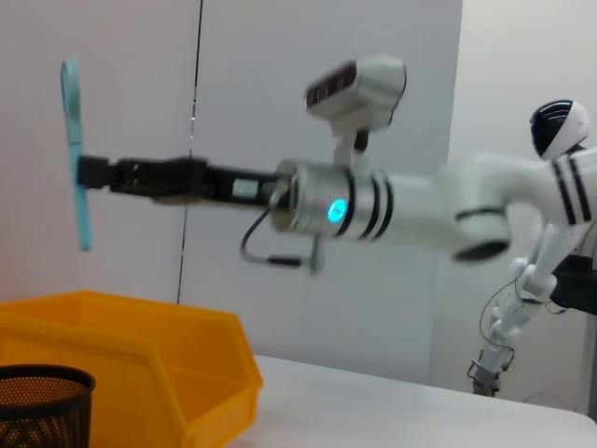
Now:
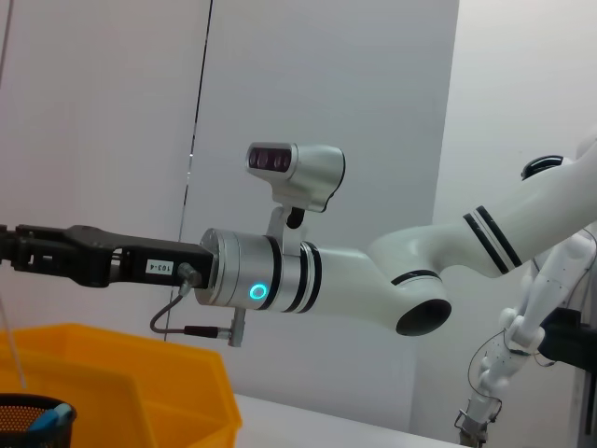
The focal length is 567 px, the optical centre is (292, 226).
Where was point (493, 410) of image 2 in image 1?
[506, 358]
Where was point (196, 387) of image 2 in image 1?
[214, 350]
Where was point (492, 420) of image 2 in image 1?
[504, 369]
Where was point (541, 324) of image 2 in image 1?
[553, 272]
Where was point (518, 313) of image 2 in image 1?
[528, 262]
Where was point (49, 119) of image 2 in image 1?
[45, 81]
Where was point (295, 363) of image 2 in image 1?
[310, 321]
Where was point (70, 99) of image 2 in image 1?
[65, 58]
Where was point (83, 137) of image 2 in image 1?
[81, 99]
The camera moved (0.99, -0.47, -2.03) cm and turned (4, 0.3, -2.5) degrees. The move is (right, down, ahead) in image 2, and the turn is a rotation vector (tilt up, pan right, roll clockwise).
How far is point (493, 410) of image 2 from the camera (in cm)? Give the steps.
Same point in image 1: (506, 358)
Lens distortion: small
With the camera's turn undone = (506, 358) rotated by (-4, -0.3, 2.5) degrees = (500, 410)
Parallax in x = 500 - 493 = 7 px, too small to triangulate
Depth by eye: about 173.1 cm
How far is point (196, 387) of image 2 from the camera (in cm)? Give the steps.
Same point in image 1: (214, 350)
Lens distortion: small
With the camera's turn undone = (214, 350) rotated by (-4, -0.3, 2.5) degrees = (203, 389)
Parallax in x = 203 - 196 = 7 px, too small to triangulate
Depth by eye: about 55.4 cm
